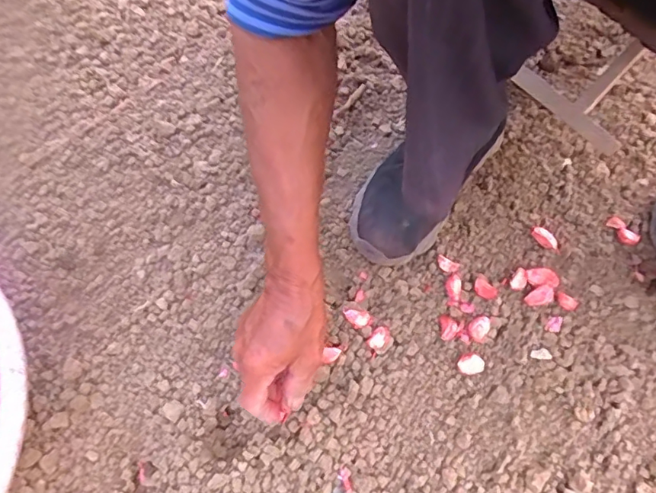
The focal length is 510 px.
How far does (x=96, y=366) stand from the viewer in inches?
21.21

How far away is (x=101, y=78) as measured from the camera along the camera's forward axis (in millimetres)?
724

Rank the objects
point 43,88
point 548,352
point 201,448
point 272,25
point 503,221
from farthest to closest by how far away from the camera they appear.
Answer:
point 43,88, point 503,221, point 548,352, point 201,448, point 272,25

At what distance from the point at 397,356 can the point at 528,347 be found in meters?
0.145

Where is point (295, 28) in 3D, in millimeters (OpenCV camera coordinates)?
(-24, -158, 367)

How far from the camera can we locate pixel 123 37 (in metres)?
0.757

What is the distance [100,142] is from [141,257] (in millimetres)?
187

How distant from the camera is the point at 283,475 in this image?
50.2 cm

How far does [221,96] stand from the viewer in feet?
2.300

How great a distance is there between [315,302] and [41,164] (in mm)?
432

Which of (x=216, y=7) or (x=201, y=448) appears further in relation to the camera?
(x=216, y=7)

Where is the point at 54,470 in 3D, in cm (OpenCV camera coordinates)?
(-26.7, 21.9, 49.4)

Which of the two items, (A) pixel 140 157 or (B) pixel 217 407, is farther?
(A) pixel 140 157

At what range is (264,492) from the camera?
0.494m

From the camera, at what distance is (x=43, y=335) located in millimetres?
557

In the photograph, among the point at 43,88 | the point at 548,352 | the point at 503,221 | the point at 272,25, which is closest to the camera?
the point at 272,25

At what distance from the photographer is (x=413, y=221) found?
565 mm

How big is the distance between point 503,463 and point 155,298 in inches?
16.00

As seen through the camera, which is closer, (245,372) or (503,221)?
(245,372)

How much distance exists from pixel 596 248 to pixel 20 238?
0.687m

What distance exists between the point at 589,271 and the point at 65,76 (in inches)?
29.18

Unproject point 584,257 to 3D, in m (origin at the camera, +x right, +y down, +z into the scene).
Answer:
(0.308, 0.014, 0.606)

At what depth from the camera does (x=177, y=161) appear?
2.148 feet
